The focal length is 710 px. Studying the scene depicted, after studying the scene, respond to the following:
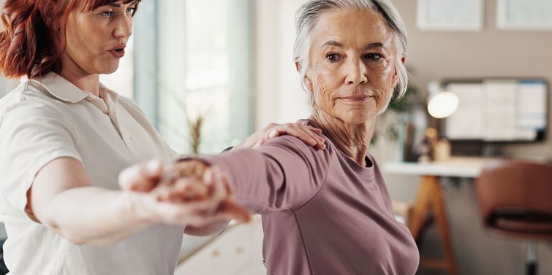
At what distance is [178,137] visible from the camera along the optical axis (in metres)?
3.31

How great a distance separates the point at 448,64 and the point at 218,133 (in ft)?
5.72

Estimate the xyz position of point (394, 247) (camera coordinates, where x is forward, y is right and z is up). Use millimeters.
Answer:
(1237, 205, -191)

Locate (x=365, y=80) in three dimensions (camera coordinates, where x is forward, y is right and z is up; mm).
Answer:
(1226, 155, 98)

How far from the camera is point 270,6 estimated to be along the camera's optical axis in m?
4.06

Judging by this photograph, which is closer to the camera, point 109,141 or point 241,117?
point 109,141

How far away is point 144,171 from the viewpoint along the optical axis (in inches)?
26.5

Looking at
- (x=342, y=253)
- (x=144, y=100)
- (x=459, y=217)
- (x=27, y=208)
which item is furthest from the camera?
(x=459, y=217)

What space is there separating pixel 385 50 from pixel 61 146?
59 centimetres

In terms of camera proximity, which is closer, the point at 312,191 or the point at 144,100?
the point at 312,191

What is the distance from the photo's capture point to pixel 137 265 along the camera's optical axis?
122cm

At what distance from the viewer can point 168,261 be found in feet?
4.26

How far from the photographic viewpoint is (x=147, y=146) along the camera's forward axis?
1.34m

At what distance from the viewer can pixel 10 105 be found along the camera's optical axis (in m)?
1.08

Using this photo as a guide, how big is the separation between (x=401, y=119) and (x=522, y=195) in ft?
2.95

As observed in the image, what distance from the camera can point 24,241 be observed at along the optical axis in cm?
115

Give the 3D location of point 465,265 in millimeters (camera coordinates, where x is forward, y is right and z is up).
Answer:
(4836, 1279, -864)

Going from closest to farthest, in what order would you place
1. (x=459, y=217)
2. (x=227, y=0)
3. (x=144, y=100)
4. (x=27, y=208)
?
(x=27, y=208) → (x=144, y=100) → (x=227, y=0) → (x=459, y=217)

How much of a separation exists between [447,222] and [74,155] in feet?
13.6

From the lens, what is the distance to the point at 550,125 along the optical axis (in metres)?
4.57

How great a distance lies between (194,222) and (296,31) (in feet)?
2.43

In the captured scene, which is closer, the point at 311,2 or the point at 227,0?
the point at 311,2

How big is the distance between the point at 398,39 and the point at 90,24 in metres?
0.55
